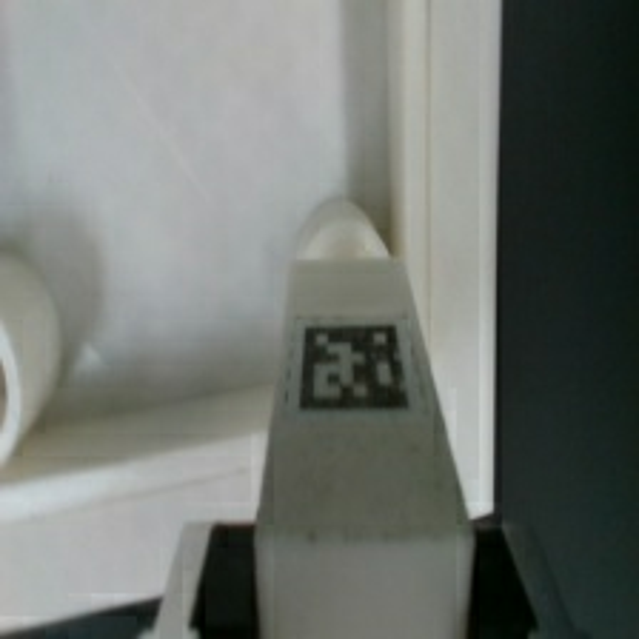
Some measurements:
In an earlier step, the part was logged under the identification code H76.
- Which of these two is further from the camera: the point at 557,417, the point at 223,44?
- the point at 557,417
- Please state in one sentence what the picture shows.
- The picture shows a close view of a gripper finger with a printed marker, positioned over a white surface with raised edges and a white cylindrical object at the left.
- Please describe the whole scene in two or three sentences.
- A pale gripper finger bearing a square black-and-white marker extends over a white, tray-like surface with raised edges. A white cylindrical object is partly visible at the left edge, and a rounded white piece appears just beyond the tip of the finger. The area on the right side is dark.
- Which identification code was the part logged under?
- Code H76
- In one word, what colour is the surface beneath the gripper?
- White
